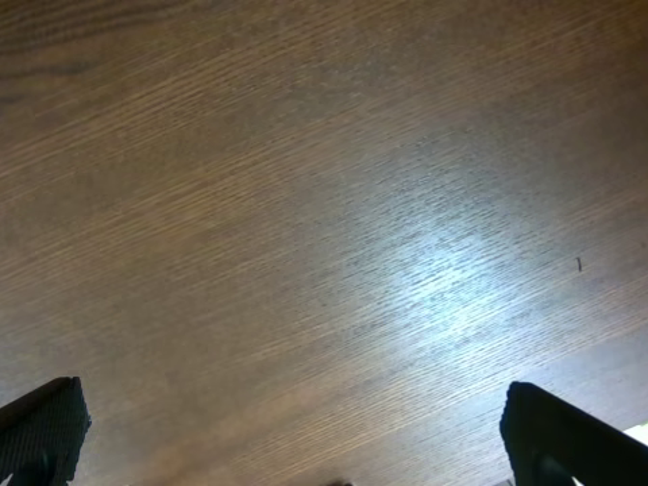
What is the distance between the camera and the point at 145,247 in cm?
about 23.8 centimetres

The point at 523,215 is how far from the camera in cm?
about 27.2 centimetres

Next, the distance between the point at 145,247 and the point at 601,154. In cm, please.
about 27.0 centimetres

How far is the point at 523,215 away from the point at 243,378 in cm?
about 20.0 centimetres

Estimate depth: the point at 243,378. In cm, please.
about 27.7 centimetres

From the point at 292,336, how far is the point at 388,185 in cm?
about 10.9 centimetres

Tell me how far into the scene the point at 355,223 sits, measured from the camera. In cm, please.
about 25.5 centimetres

